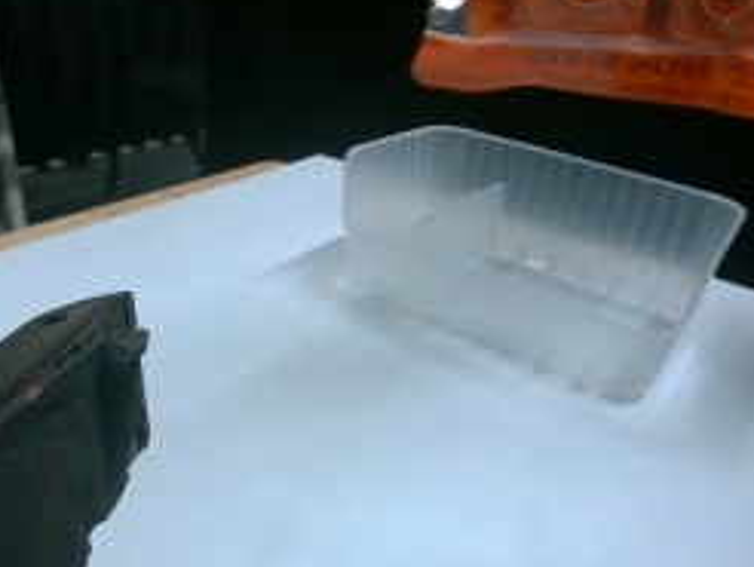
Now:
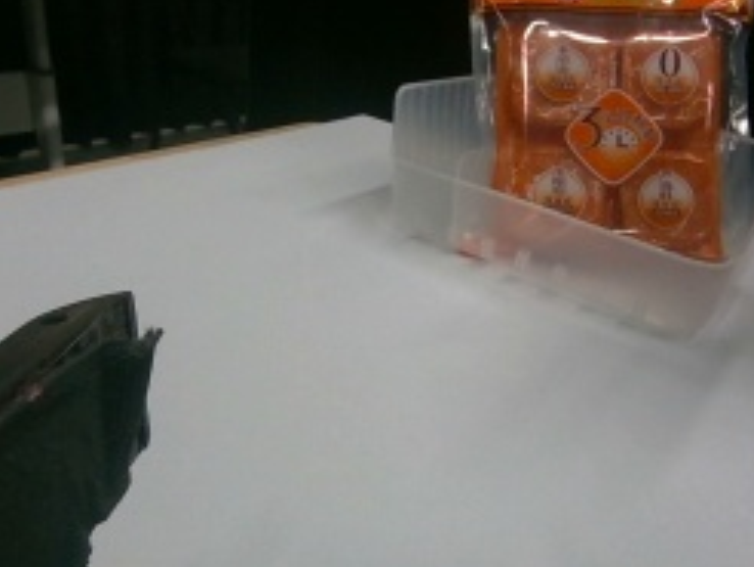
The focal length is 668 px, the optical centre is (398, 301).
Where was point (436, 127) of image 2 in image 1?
[388, 188]
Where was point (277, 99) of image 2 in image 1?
[236, 123]
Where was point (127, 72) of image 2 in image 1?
[82, 93]
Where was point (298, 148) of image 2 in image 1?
[254, 199]
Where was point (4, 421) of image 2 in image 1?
on the gripper
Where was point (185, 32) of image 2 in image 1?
[141, 51]
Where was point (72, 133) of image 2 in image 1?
[27, 156]
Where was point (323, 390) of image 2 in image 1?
[279, 482]
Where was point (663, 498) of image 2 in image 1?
out of view
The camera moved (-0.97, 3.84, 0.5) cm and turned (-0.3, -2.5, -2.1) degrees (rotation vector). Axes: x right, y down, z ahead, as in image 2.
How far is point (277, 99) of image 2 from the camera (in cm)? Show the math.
Same point in image 1: (236, 123)
Lens distortion: small
With the camera's turn undone = (236, 123) rotated by (0.3, 2.5, 2.1) degrees = (273, 116)
Shift in y = 116 − 99 = 17 px
Pixels from centre = 116 − 301 = -185 px
Depth = (focal length × move down − pixels from centre × move ahead) / shift = (668 × 3.84 − (-185) × 0.5) / 17 = (2565.12 − (-92.5)) / 17 = 2657.62 / 17 = 156.3 cm
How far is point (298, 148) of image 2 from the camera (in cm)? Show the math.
Same point in image 1: (254, 199)
Lens distortion: small
With the camera's turn undone = (254, 199) rotated by (0.3, 2.5, 2.1) degrees = (288, 192)
Shift in y = 192 − 148 = 44 px
Pixels from centre = 192 − 301 = -109 px
Depth = (focal length × move down − pixels from centre × move ahead) / shift = (668 × 3.84 − (-109) × 0.5) / 44 = (2565.12 − (-54.5)) / 44 = 2619.62 / 44 = 59.5 cm
